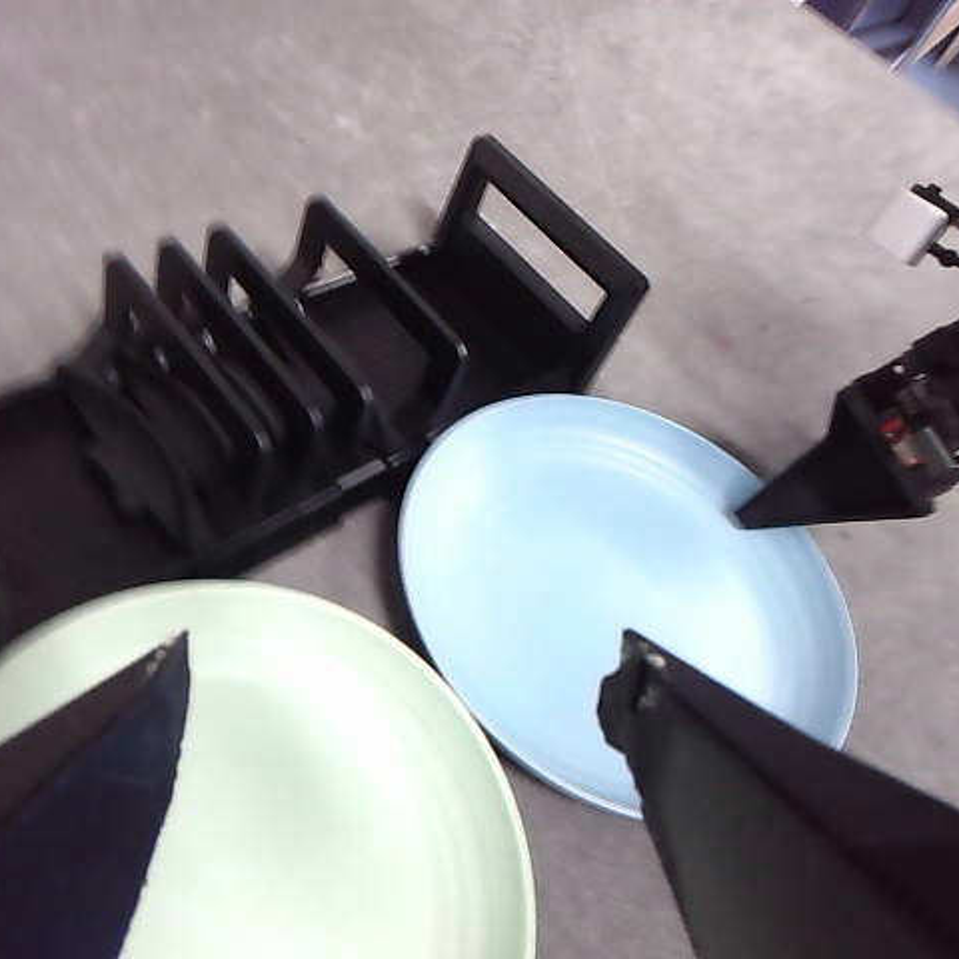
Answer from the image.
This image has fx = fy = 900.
fingertips → the rack at column 248, row 400 (centimeters) = 22.0
wrist image vertical delta from the gripper axis to the green plate at column 248, row 778 (centimeters; count up as positive) = -13.9
the blue plate at column 618, row 590 approach-axis distance ahead of gripper (centimeters) = 24.8
the blue plate at column 618, row 590 left-right relation to gripper = right
